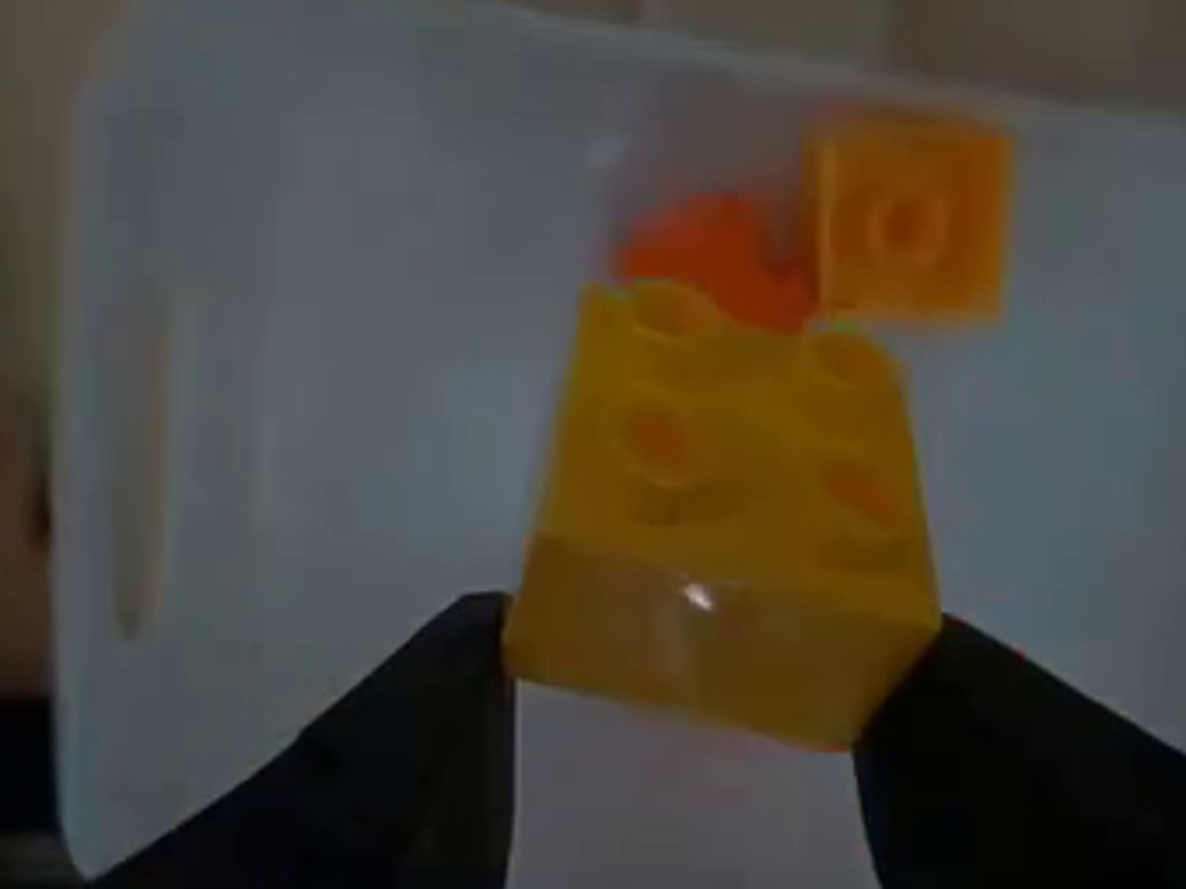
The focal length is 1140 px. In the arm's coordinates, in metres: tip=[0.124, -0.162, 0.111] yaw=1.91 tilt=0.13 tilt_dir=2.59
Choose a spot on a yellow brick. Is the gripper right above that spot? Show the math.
Yellow brick: pixel (725, 523)
Spot straight below the gripper: (689, 637)
Gap right in the picture ≈ -0.002 m
Gap up in the picture ≈ 0.019 m
Picture right, in the arm's axes = (cos(yaw), sin(yaw)) = (cos(1.91), sin(1.91)) = (-0.333, 0.943)
Picture up, in the arm's axes = (-sin(yaw), cos(yaw)) = (-0.943, -0.333)
Move = gap right · picture right + gap up · picture up = -0.002 · (-0.333, 0.943) + 0.019 · (-0.943, -0.333) = (-0.017, -0.008) m
Goal = tip + move = (0.124, -0.162) + (-0.017, -0.008) = (0.107, -0.170) m
Distance to move = √((-0.017)² + (-0.008)²) = 0.019 m
Lined up (within 0.02 m)? 0.019 < 0.02, so yes
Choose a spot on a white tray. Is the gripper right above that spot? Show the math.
White tray: pixel (330, 327)
Spot straight below the gripper: (689, 637)
Gap right in the picture ≈ -0.048 m
Gap up in the picture ≈ 0.011 m
Picture right, in the arm's axes = (cos(yaw), sin(yaw)) = (cos(1.91), sin(1.91)) = (-0.333, 0.943)
Picture up, in the arm's axes = (-sin(yaw), cos(yaw)) = (-0.943, -0.333)
Move = gap right · picture right + gap up · picture up = -0.048 · (-0.333, 0.943) + 0.011 · (-0.943, -0.333) = (0.006, -0.049) m
Goal = tip + move = (0.124, -0.162) + (0.006, -0.049) = (0.130, -0.211) m
Distance to move = √(0.006² + (-0.049)²) = 0.049 m
Lined up (within 0.02 m)? 0.049 ≥ 0.02, so no
